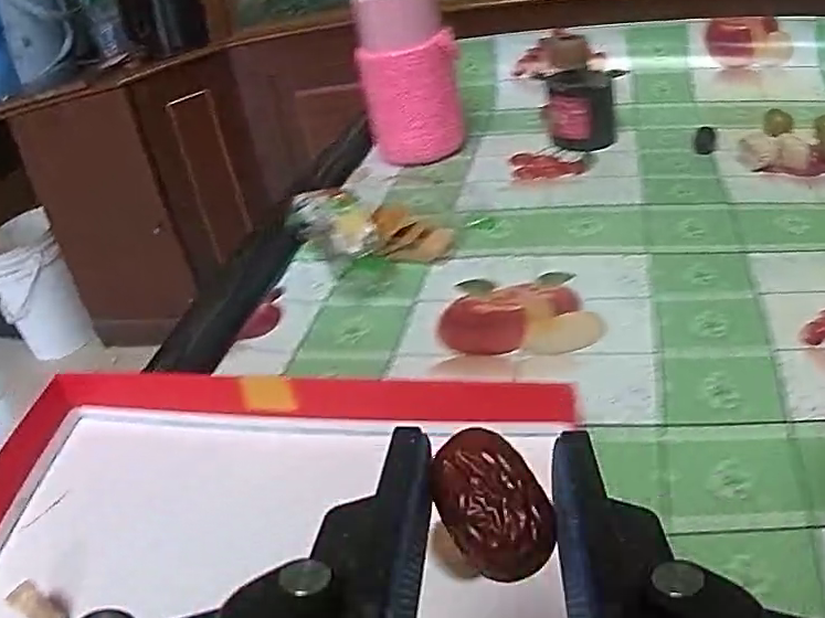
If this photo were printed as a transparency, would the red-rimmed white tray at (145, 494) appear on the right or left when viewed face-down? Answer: Right.
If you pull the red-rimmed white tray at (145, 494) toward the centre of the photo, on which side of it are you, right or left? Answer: Right.
